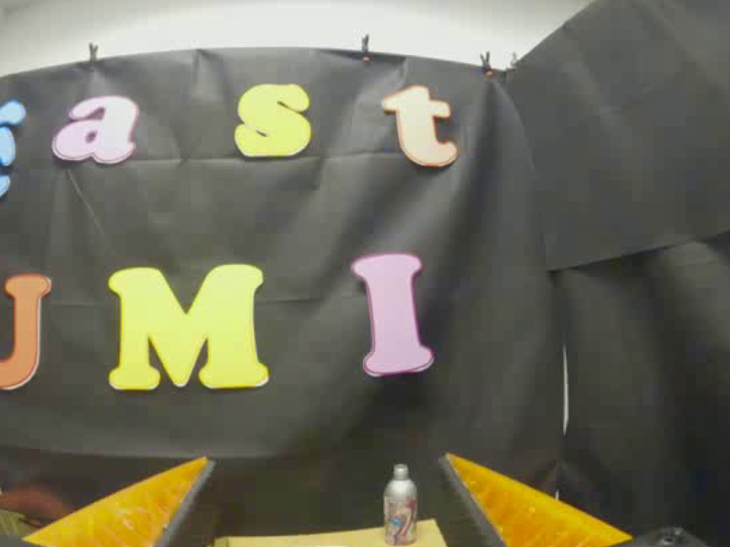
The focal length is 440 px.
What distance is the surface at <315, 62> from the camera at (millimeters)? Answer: Approx. 1082 millimeters.
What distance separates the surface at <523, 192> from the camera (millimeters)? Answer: Approx. 1083 millimeters.
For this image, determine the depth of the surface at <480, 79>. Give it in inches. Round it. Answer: Approx. 46 inches.
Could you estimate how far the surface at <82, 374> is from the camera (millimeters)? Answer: Approx. 783 millimeters.
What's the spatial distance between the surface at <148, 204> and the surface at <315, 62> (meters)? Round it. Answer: Approx. 0.64 meters.
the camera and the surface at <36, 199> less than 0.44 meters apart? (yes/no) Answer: No.
